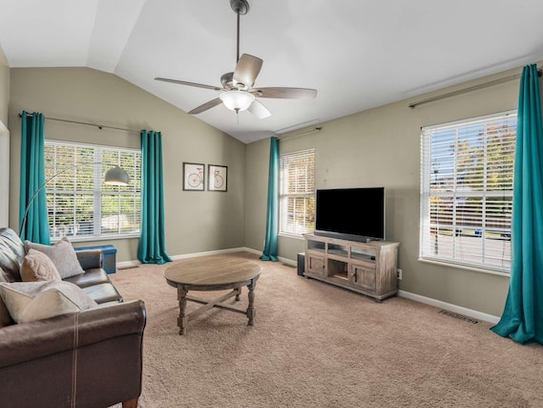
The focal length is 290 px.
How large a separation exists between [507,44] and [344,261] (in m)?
2.76

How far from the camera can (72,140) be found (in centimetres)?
447

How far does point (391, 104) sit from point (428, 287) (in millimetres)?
2354

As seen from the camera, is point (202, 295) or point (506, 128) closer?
point (506, 128)

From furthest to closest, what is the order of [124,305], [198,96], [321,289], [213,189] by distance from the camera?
1. [213,189]
2. [198,96]
3. [321,289]
4. [124,305]

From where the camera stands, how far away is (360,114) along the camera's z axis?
13.9 feet

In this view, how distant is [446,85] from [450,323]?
2569 millimetres

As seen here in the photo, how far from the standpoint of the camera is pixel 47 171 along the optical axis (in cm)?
433

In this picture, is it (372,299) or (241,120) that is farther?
(241,120)

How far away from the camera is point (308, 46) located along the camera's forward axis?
3120 mm

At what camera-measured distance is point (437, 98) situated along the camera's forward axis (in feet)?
11.2

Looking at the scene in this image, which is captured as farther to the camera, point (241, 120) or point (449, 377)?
point (241, 120)

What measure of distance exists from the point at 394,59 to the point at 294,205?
2957mm

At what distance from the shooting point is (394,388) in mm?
1930

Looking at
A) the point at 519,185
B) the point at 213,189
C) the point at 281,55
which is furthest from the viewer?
the point at 213,189

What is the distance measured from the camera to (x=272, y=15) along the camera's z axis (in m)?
2.80

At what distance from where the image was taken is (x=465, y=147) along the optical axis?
3.25 metres

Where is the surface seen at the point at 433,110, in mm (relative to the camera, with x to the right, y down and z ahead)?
(1907, -1104, 3471)

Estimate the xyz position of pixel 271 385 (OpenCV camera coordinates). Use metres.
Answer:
(0.00, 1.21, 1.92)

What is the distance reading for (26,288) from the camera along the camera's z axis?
1377mm

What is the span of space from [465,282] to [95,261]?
13.4 ft

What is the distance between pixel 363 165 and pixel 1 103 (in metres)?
4.79

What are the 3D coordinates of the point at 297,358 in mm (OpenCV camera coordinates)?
(196, 1202, 2239)
